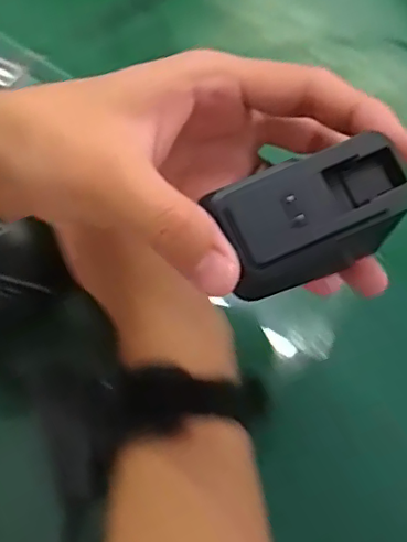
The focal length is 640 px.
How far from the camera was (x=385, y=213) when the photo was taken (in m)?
0.21

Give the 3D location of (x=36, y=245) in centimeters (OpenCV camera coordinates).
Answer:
(-9.7, -1.5, 36.4)

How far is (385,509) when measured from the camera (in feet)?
1.51

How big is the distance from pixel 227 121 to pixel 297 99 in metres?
0.03

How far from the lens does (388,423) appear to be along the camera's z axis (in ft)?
1.65

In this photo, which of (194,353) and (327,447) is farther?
(327,447)

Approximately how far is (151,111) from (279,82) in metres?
0.05

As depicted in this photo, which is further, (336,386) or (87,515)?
(336,386)

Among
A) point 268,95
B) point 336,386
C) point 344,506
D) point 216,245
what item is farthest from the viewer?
point 336,386

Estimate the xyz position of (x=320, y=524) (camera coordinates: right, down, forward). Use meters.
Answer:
(0.080, 0.177, 0.461)

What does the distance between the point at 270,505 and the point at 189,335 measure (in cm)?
21.9

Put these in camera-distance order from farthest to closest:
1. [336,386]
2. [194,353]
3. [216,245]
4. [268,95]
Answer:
1. [336,386]
2. [194,353]
3. [268,95]
4. [216,245]

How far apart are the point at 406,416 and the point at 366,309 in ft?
0.30

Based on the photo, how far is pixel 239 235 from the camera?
0.21 m

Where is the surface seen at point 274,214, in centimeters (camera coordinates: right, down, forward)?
(2.3, -1.9, 21.3)

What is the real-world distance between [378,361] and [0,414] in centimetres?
29.7

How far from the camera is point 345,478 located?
0.48m

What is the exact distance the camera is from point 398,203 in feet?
0.70

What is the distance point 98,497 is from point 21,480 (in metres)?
0.18

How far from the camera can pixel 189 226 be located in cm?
21.0

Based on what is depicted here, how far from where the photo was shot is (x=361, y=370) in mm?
530

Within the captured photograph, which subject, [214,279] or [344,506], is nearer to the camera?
[214,279]

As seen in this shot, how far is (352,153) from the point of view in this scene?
21.6cm
